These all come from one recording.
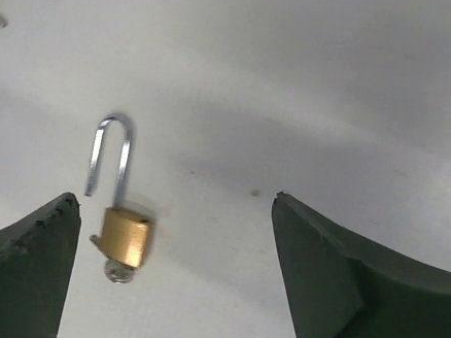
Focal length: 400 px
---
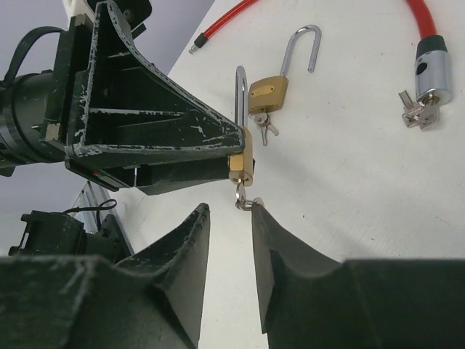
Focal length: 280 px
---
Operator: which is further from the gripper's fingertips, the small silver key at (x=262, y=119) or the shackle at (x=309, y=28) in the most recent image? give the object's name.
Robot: shackle
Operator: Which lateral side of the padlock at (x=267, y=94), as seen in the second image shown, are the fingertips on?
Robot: left
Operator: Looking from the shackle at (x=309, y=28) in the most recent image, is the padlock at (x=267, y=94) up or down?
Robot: down
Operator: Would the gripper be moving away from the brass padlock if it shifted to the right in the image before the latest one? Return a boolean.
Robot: true
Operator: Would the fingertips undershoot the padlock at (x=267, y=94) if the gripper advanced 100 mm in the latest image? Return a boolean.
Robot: true
